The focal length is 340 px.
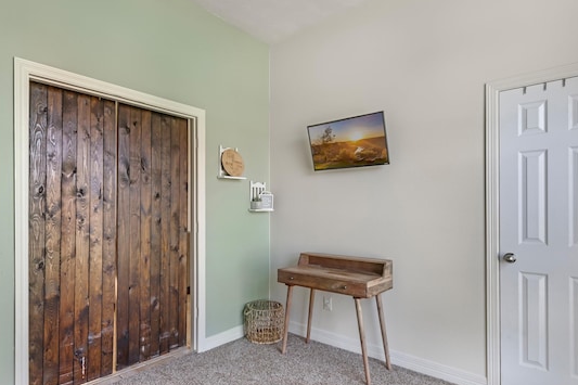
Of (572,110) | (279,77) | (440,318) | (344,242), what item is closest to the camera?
(572,110)

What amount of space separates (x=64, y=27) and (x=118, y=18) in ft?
1.28

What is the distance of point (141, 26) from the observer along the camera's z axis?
251 cm

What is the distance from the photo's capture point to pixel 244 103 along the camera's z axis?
10.9 ft

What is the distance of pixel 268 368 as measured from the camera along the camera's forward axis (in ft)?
8.31

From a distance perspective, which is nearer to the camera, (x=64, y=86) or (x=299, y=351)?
(x=64, y=86)

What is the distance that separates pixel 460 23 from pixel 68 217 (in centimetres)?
294

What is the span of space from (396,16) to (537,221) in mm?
1784

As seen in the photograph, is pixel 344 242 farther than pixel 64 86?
Yes

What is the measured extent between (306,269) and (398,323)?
815mm

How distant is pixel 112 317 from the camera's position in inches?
93.3

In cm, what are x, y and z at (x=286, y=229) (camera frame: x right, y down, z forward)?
(-3, 37, 338)

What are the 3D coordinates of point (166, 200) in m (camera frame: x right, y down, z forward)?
(-1.00, 0.06, 2.73)

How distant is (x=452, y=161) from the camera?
2.44 m

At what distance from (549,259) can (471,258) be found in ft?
1.36

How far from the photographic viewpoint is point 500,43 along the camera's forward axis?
7.50 ft

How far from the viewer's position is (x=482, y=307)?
2.28 metres

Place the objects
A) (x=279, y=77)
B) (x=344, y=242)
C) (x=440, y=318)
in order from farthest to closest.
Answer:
(x=279, y=77) → (x=344, y=242) → (x=440, y=318)

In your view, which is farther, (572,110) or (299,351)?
(299,351)

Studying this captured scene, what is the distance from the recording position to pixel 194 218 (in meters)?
2.85

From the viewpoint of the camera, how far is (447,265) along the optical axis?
2438 mm

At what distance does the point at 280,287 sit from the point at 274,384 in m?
1.15

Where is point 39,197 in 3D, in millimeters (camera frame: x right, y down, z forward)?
(-1542, 35, 2052)
